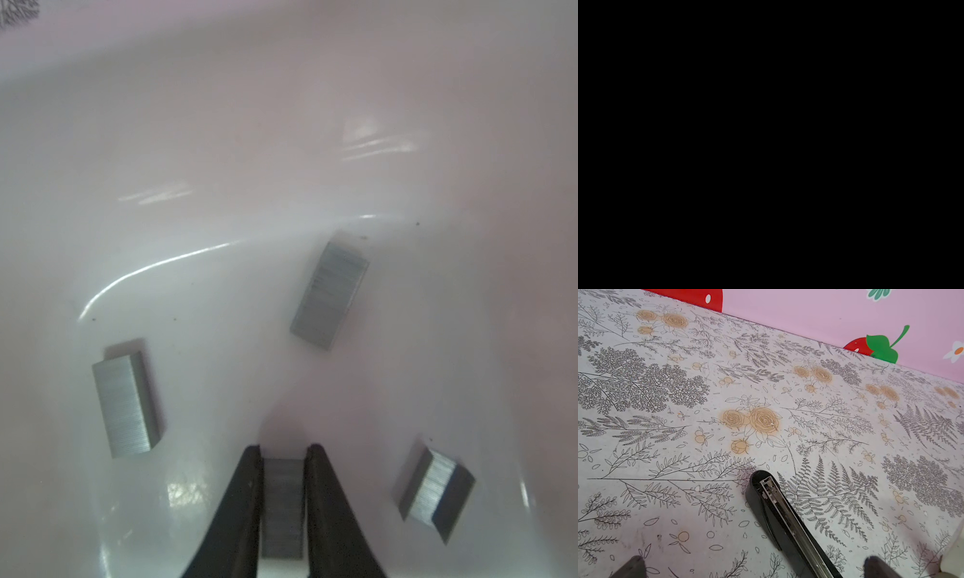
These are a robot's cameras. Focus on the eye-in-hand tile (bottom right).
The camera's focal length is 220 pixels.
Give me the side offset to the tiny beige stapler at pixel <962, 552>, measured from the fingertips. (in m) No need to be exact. right 0.19 metres
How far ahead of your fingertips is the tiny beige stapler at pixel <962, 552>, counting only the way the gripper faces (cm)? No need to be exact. 7 centimetres
